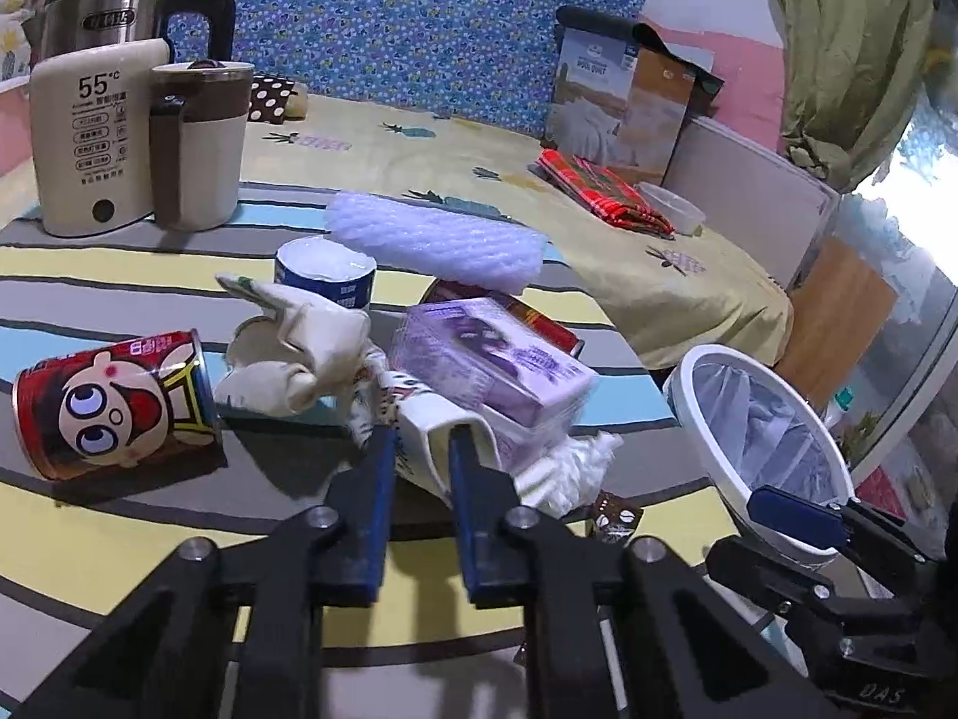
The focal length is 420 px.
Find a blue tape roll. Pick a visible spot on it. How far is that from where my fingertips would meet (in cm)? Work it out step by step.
Where the fingertips would meet: at (424, 438), depth ≈ 13.1 cm
Blue tape roll: at (328, 272), depth ≈ 18.8 cm
Forward = object depth - fingertip depth = 18.8 - 13.1 = 5.7 cm
Right of the fingertips ≈ -4.4 cm
Down from the fingertips ≈ -6.1 cm
Distance = √(forward² + right² + down²) = √(5.7² + (-4.4)² + (-6.1)²) = 9.4 cm
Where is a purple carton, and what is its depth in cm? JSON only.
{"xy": [497, 377], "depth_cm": 14.1}
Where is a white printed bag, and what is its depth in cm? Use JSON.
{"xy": [429, 438], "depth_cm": 11.7}
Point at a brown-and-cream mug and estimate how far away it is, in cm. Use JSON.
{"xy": [199, 146], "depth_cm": 25.5}
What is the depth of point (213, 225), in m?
0.311
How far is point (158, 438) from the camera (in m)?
0.129
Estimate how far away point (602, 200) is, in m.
0.842
